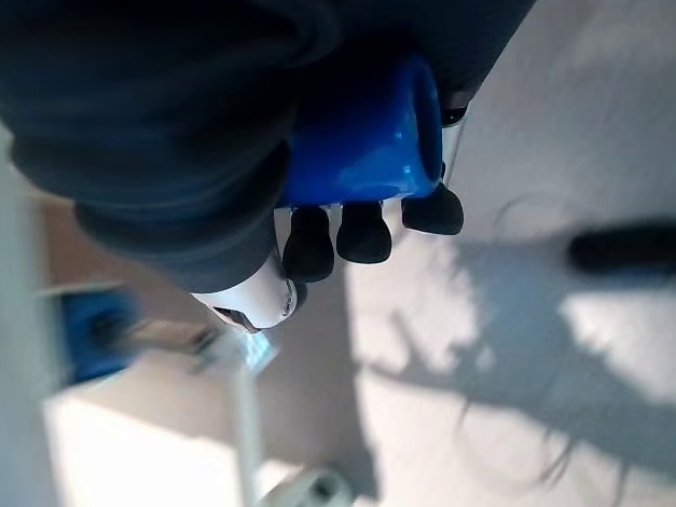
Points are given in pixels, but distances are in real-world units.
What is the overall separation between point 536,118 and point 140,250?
53.7cm

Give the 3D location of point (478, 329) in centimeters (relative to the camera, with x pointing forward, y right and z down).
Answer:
(52.1, 21.0, 11.5)

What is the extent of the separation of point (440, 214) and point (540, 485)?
55.1 centimetres

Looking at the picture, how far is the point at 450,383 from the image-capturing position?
541mm

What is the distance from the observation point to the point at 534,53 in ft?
1.544

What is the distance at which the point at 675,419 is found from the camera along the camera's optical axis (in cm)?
42.5

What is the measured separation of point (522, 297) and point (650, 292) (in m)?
0.140

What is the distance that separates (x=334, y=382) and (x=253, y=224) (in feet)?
1.999

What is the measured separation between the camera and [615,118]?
44.1cm

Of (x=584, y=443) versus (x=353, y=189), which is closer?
(x=353, y=189)

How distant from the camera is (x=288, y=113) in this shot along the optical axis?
67 mm

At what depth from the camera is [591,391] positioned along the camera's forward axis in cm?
46.6

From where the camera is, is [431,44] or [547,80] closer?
[431,44]

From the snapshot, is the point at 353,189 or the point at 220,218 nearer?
the point at 220,218

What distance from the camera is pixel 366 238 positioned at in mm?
132

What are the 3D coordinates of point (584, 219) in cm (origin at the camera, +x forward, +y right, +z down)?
(46.3, 32.0, -4.3)

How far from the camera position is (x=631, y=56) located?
43.1 centimetres
